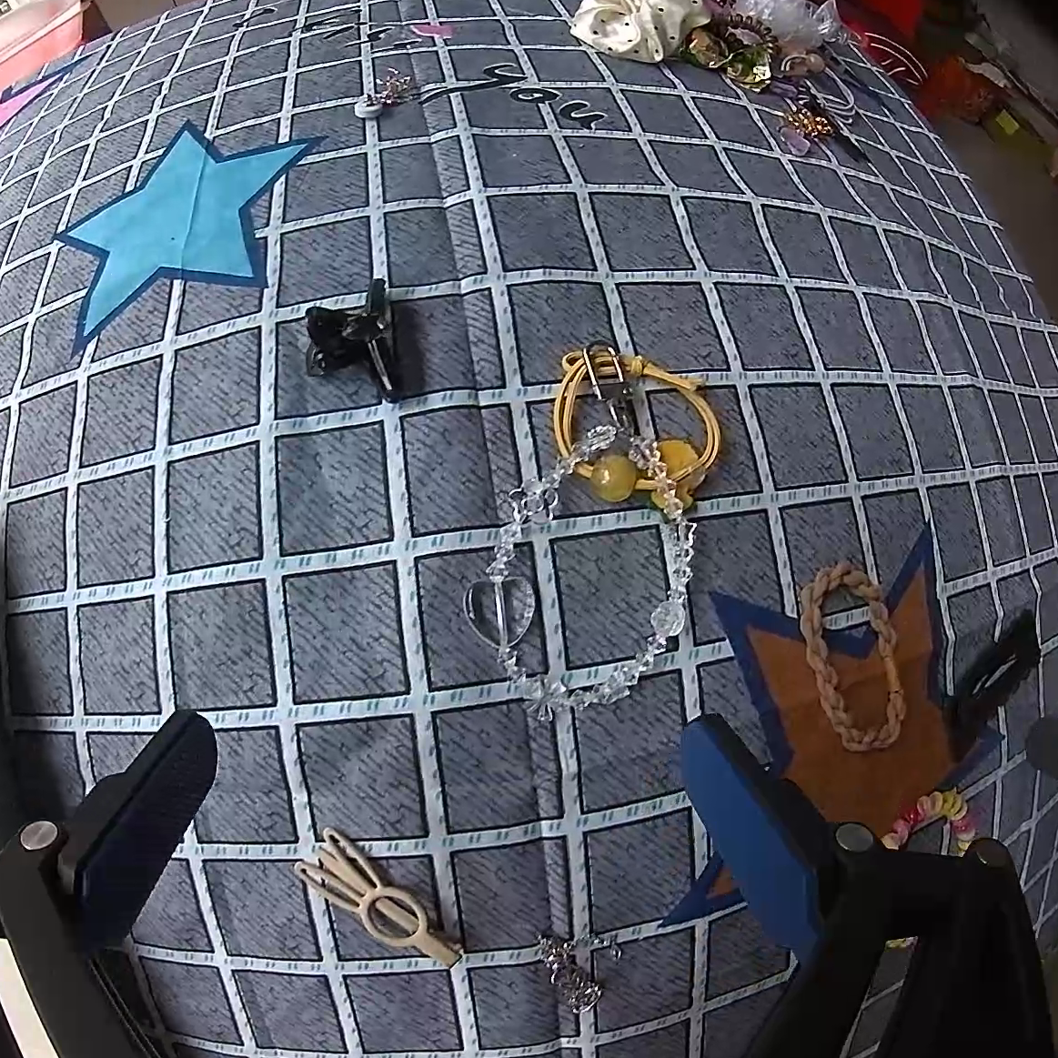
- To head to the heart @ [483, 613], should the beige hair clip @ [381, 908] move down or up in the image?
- Up.
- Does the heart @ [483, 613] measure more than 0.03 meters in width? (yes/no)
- No.
